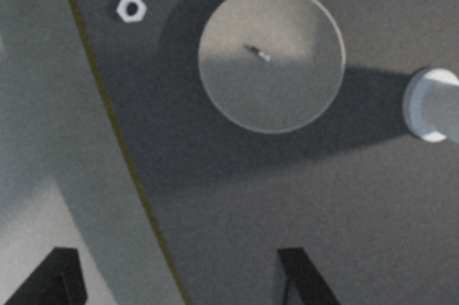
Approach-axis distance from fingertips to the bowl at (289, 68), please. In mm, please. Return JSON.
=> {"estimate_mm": 269}
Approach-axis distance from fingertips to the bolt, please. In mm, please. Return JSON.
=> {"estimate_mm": 262}
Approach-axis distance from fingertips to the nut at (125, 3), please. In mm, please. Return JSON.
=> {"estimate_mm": 261}
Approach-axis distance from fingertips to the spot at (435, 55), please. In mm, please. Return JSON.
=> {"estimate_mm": 271}
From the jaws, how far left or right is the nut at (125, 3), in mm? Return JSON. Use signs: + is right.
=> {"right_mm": -70}
